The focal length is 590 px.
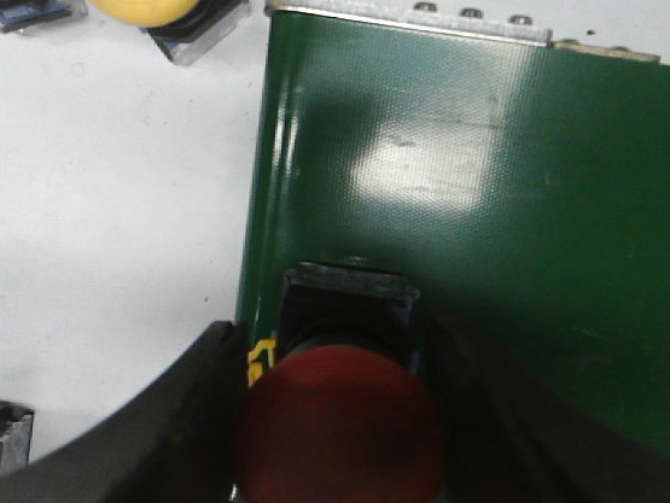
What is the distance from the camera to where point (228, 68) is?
0.234m

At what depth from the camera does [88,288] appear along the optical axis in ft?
0.814

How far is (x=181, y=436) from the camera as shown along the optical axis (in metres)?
0.082

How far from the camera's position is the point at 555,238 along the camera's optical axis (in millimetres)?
176

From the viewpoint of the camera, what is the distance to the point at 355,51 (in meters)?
0.166

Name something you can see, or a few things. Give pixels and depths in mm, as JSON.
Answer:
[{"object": "table", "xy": [105, 204], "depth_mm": 242}, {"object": "green belt", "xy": [528, 204], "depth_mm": 174}, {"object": "red button", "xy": [342, 438], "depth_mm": 106}]

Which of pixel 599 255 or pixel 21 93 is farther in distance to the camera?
pixel 21 93

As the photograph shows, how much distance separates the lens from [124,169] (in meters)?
0.240

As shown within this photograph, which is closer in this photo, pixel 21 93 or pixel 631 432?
pixel 631 432

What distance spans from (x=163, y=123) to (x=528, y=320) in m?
0.157

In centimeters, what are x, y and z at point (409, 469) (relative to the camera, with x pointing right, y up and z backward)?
(1.3, -3.9, -10.7)

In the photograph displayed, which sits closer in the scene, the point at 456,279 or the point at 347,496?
the point at 347,496

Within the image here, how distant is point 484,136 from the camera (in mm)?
171

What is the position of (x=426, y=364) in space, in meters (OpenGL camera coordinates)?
(0.020, -0.025, -0.133)

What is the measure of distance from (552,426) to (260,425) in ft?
0.164

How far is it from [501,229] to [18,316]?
19.8 cm

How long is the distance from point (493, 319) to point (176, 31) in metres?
0.141

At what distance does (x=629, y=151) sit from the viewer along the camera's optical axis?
17.2 cm
